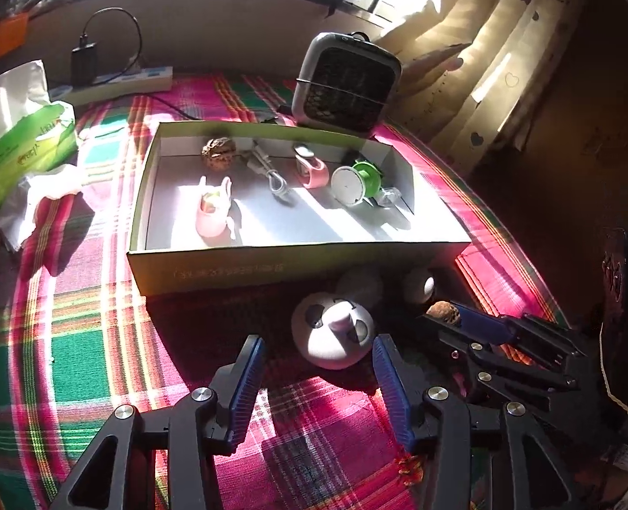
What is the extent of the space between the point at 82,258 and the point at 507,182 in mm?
1120

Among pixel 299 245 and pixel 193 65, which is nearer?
pixel 299 245

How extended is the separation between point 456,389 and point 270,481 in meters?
0.130

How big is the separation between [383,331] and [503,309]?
153 mm

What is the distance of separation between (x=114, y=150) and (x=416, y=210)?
30.0 cm

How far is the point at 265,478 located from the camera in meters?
0.090

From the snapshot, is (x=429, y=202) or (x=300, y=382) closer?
(x=300, y=382)

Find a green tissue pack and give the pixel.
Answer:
[12,147]

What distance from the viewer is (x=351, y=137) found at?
25.8 centimetres

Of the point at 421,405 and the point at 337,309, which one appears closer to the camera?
the point at 421,405

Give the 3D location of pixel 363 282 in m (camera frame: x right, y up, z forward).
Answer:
(0.029, -0.016, 0.160)

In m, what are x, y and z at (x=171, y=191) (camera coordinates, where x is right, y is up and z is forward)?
(-0.105, 0.048, 0.179)

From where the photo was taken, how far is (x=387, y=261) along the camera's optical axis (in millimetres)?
178

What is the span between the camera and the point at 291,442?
0.106 m

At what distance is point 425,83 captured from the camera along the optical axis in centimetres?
53.2

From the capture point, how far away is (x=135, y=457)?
0.046 meters

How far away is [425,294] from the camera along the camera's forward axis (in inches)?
6.61

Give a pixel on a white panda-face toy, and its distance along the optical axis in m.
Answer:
[333, 335], 0.131 m

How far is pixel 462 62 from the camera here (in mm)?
549
